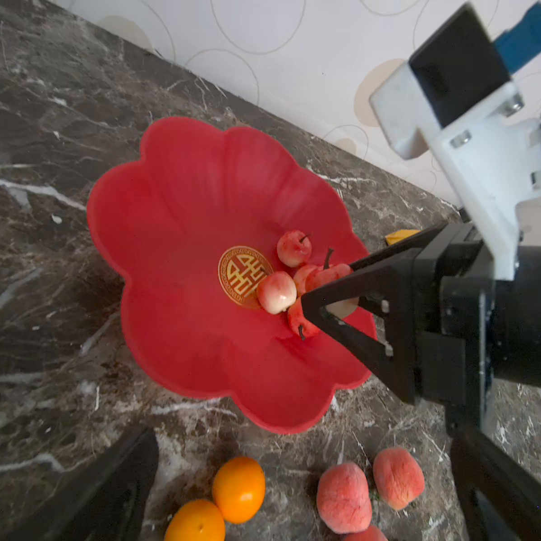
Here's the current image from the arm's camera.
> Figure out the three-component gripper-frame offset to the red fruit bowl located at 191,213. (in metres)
left 0.099 meters / up 0.009 meters / forward 0.201 meters
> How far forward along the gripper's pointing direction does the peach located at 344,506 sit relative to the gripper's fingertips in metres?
0.059 meters
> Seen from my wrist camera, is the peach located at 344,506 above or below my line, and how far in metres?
down 0.149 meters
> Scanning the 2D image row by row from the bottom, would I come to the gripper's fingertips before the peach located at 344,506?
no
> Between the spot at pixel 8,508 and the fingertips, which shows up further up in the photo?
the fingertips
